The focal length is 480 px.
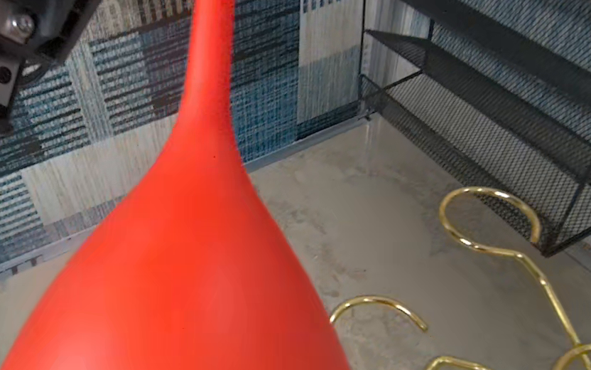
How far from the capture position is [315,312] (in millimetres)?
83

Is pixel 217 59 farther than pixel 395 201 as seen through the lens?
No

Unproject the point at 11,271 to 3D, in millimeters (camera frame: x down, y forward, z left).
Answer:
(120, 639, 420)

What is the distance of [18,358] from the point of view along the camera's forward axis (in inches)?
2.58

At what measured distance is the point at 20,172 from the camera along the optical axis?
62.6 centimetres

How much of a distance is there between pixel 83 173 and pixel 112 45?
19.5 cm

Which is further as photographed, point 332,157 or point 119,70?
point 332,157

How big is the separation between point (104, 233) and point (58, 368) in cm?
2.2

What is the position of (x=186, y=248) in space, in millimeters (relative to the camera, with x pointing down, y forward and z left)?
(9, 73, 17)

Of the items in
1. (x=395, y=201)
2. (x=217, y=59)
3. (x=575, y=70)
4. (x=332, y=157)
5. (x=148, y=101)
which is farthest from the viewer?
(x=332, y=157)

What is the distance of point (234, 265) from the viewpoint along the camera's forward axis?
0.075 metres

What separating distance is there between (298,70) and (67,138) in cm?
38.6

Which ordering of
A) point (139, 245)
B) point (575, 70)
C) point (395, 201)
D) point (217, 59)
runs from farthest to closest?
point (395, 201) > point (575, 70) > point (217, 59) > point (139, 245)

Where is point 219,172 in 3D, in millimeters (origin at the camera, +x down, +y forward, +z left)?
(-2, 85, 14)

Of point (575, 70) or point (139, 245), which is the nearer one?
point (139, 245)

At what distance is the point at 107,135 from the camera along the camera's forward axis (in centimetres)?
67.4

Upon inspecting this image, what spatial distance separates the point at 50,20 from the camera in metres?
0.139

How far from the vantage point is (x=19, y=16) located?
0.135 m

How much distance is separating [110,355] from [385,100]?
0.730 m

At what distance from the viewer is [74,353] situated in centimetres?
6.3

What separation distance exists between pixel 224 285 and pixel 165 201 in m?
0.017

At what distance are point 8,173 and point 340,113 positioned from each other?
0.586 meters

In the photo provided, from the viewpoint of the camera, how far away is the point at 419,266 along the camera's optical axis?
0.660m
